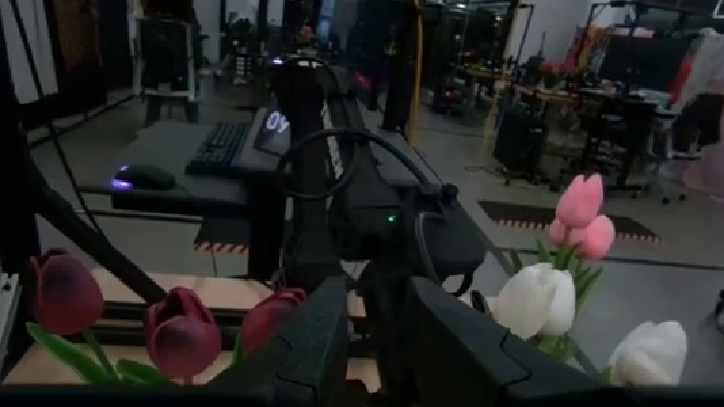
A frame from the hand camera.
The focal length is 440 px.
Seen from the camera, the spot at pixel (114, 144) lies at a depth of 3.5 m.
As far as I can tell, the spot at pixel (468, 145) is 5.2 m from the camera.
The spot at pixel (532, 196) is at a depth of 4.0 m.
The image puts the spot at pixel (529, 247) at a depth of 3.1 m.
The distance from the spot at pixel (468, 145) to the spot at pixel (114, 144) is 3.6 m.
Of the spot at pixel (149, 181) and the spot at pixel (517, 117), the lower depth value goes to the spot at pixel (149, 181).
The image puts the spot at pixel (551, 144) at a depth of 4.8 m.
